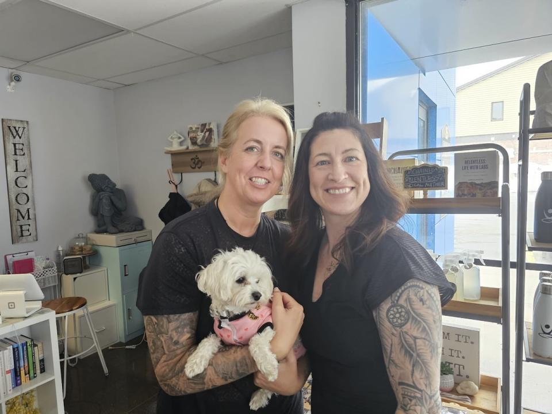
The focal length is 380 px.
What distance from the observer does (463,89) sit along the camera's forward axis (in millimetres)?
2012

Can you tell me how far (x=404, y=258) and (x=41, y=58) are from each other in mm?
3557

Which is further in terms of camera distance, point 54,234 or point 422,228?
point 54,234

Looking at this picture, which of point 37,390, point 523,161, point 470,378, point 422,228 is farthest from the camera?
point 37,390

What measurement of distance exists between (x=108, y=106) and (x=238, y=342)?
414 centimetres

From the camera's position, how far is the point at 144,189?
426 centimetres

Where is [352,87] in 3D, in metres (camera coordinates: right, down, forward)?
(0.45, -0.71, 2.21)

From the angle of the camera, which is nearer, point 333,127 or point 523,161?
point 333,127

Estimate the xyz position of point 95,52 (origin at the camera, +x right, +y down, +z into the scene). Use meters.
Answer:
(-1.48, -1.26, 3.07)

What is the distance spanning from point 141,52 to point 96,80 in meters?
1.17

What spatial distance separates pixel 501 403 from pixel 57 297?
154 inches

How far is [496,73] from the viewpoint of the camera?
1918 millimetres

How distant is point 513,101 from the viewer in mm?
1843

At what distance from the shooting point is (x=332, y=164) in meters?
1.06

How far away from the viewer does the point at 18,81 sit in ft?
11.6

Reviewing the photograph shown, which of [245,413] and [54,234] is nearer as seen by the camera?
[245,413]

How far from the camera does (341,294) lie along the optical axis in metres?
0.99

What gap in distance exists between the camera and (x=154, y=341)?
101 centimetres

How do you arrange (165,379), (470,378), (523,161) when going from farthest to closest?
(470,378), (523,161), (165,379)

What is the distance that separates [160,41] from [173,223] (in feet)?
7.56

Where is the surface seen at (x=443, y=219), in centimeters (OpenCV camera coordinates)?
(92, 7, 207)

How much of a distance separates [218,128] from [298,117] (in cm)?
144

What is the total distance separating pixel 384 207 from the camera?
3.55 ft
